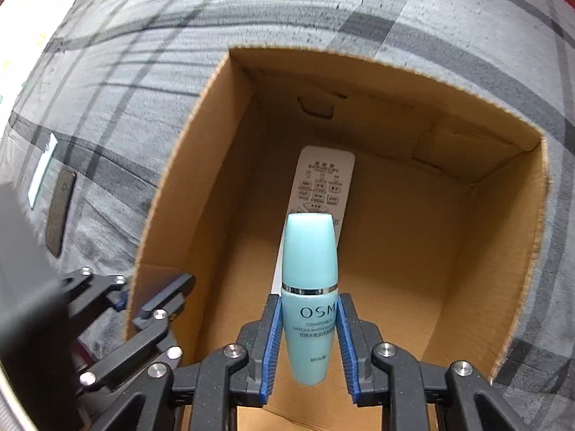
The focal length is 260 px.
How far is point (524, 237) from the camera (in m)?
0.110
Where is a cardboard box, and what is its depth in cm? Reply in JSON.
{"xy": [440, 238], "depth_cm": 21.0}
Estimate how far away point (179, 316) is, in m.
0.189
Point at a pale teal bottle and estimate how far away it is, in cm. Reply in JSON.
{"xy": [310, 252], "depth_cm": 10.2}
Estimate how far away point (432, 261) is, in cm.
21.0
